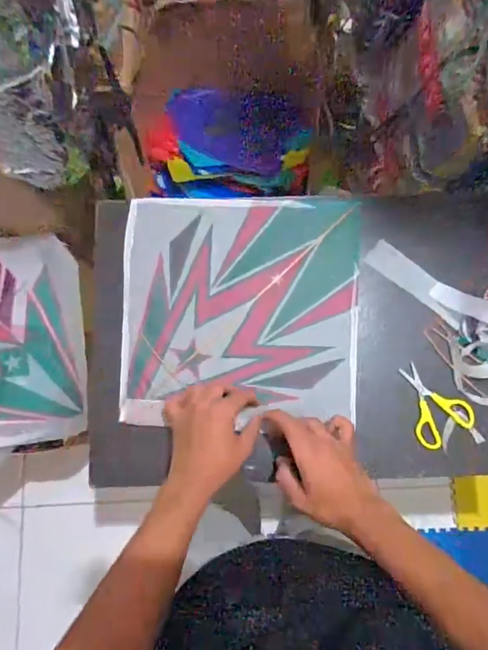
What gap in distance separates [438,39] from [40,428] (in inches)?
41.71

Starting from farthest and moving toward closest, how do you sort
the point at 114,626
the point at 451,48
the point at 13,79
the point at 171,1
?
the point at 171,1, the point at 451,48, the point at 13,79, the point at 114,626

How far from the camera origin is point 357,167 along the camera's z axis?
3.990 feet

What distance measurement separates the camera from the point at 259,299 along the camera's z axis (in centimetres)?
63.9

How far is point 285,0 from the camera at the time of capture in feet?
3.848

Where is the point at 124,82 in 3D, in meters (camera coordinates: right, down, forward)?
(-0.319, -0.647, 1.208)

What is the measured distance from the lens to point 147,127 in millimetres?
1274

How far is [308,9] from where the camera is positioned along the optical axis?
1169 millimetres

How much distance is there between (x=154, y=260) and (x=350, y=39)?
0.913 meters

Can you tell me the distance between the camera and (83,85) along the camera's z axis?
26.76 inches

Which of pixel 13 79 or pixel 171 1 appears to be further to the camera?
pixel 171 1

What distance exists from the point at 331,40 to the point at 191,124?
427 millimetres

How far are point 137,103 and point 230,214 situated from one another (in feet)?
2.648

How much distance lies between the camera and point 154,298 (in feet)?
2.084

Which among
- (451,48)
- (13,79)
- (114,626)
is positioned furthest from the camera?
(451,48)

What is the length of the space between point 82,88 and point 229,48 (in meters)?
0.723

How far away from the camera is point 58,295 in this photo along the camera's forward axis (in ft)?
3.030

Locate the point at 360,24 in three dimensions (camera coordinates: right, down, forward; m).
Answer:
(0.288, -0.745, 1.124)

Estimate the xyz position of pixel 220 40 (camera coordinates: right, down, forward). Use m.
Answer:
(-0.064, -0.774, 1.233)

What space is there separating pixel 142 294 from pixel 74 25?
0.379 m

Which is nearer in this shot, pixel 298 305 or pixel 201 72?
pixel 298 305

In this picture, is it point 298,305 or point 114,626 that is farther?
point 298,305

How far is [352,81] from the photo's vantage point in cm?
117.3
